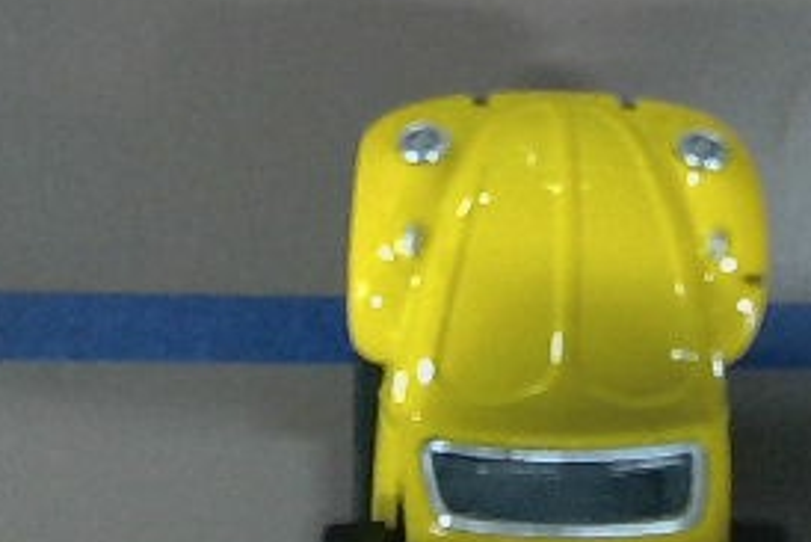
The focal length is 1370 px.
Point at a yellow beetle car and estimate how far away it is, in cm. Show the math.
Position in the image: (554, 250)
Opposite edges: (374, 448), (726, 448)
Size in the image = 726 - 374 = 352 px
Real size ≈ 3.8 cm
Distance = focal length * real size / size in the image = 1370 * 3.8 / 352 = 14.8 cm
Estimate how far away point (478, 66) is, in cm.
20.2
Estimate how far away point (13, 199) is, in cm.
20.1
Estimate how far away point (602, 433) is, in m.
0.143
